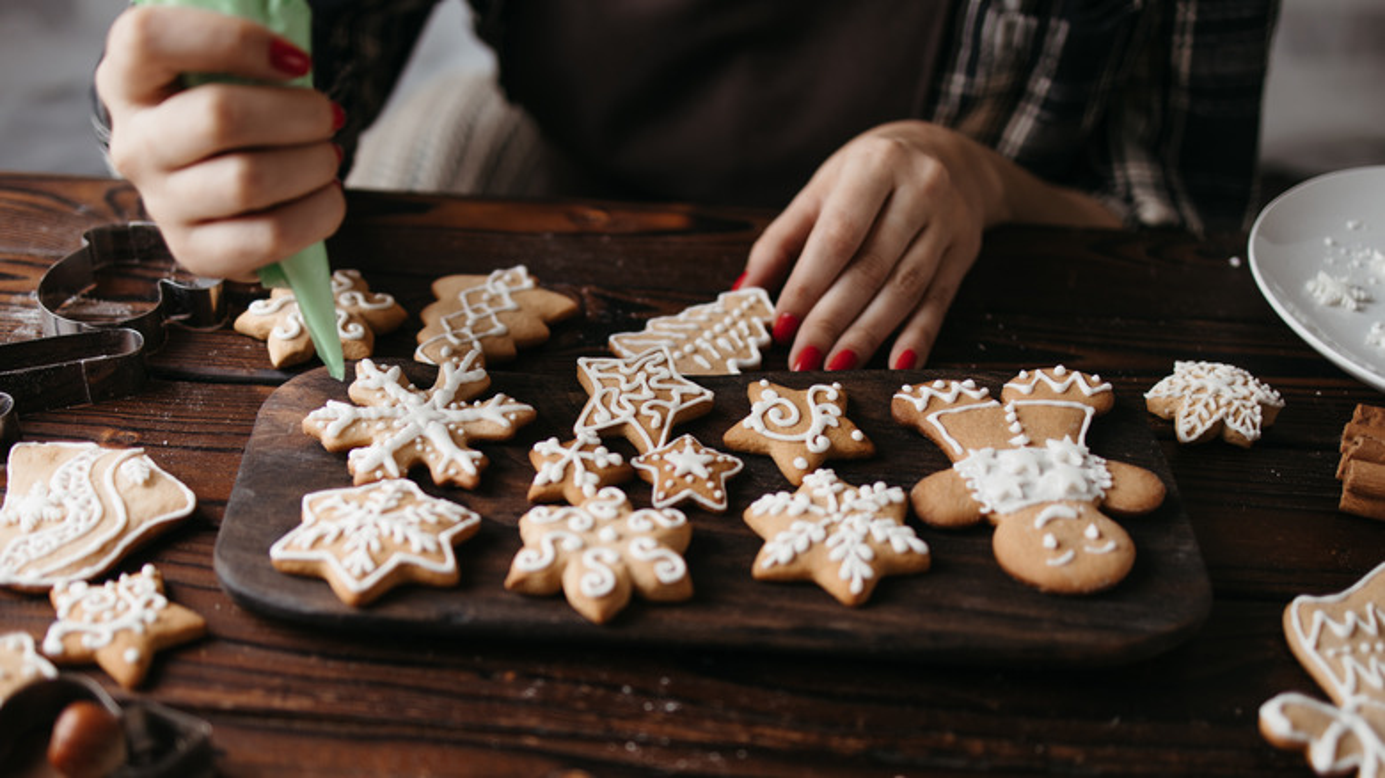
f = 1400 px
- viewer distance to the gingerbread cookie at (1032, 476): 21.0 inches
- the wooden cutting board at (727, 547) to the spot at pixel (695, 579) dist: 0.8 inches
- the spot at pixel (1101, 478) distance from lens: 21.1 inches
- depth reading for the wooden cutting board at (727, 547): 20.1 inches
